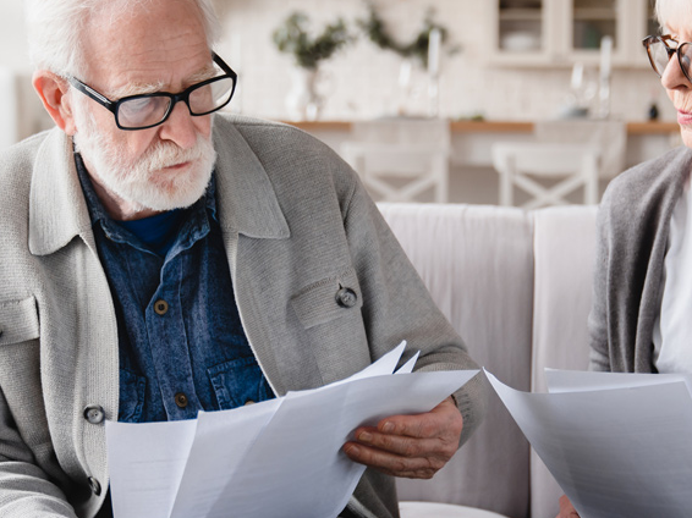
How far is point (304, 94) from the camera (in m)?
6.238
